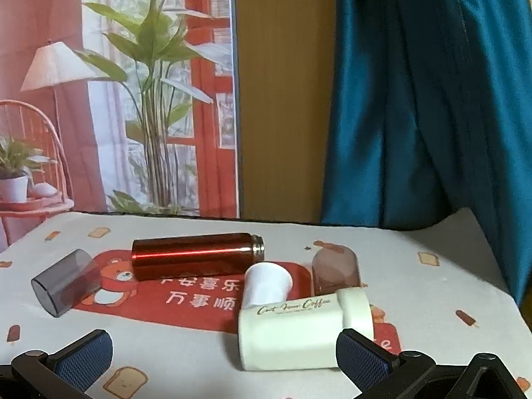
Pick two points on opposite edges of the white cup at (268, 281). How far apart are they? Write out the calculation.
Physical size ~ 6.5 cm
Endpoints: (244, 286), (292, 278)
Apparent size = sqrt((292 - 244)**2 + (286 - 278)**2) = 49 px
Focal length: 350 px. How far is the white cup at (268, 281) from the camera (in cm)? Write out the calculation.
Distance = focal length * physical size / apparent size = 350 * 6.5 / 49 = 46.4 cm
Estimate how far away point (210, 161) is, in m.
0.897
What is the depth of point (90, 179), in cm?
94.7
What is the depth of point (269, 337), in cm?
33.4
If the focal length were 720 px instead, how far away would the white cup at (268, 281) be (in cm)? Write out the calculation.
Distance = focal length * physical size / apparent size = 720 * 6.5 / 49 = 95.5 cm
